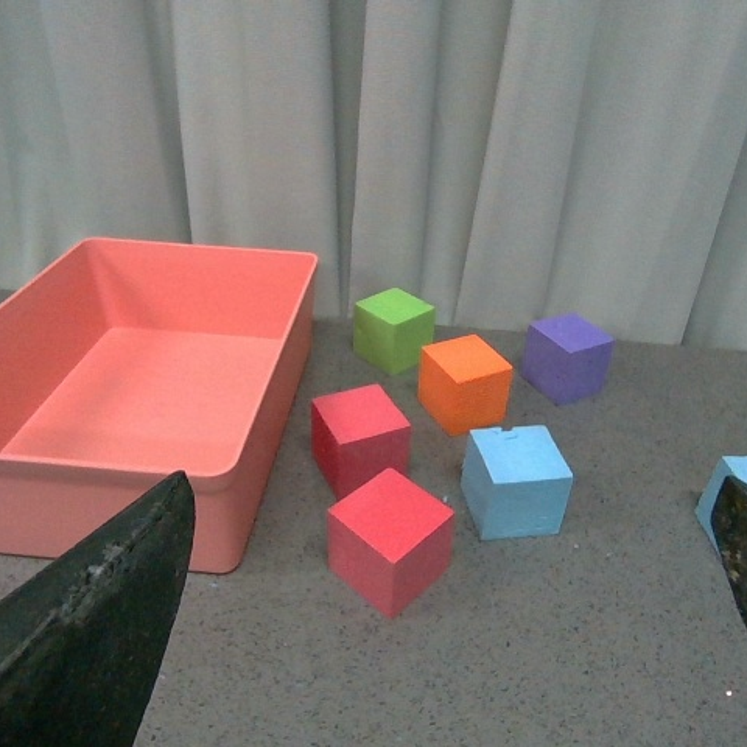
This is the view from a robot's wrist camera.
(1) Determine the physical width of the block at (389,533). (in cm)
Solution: 8.3
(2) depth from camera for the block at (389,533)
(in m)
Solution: 0.387
